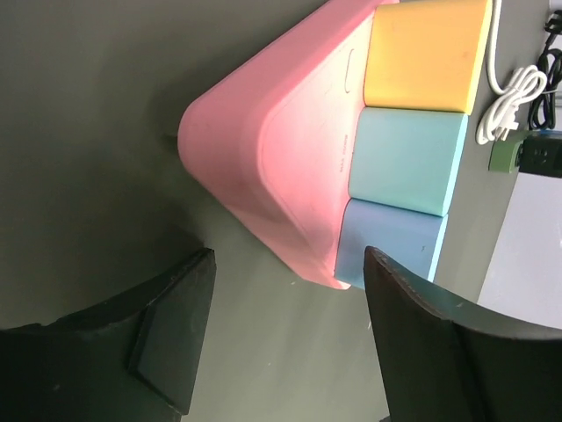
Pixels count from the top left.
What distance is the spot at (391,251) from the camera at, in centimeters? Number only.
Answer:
14.9
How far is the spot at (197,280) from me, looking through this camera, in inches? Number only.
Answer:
4.8
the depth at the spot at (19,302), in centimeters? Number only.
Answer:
10.4
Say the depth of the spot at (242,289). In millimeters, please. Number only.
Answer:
176
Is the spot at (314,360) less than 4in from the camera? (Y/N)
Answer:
N
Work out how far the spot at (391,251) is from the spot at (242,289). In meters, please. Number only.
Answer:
0.077
